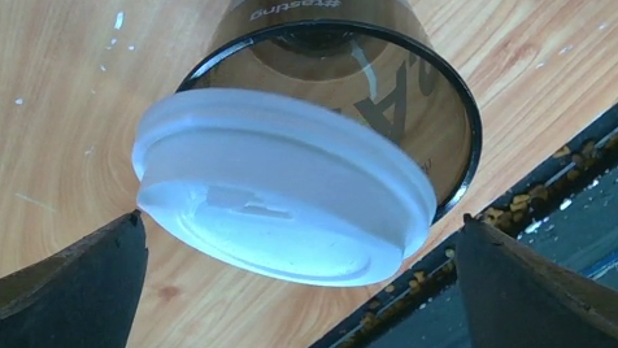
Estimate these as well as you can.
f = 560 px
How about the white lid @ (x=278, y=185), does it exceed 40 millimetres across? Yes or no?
yes
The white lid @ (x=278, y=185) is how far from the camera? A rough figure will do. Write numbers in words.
one hundred twenty-one millimetres
